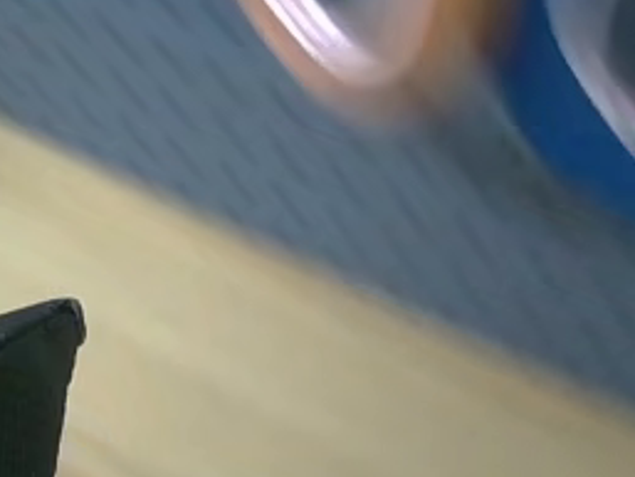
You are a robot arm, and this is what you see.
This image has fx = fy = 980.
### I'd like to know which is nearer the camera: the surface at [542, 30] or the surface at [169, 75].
surface at [542, 30]

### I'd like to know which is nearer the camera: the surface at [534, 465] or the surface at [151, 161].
surface at [534, 465]

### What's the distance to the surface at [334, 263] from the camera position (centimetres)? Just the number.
37.0

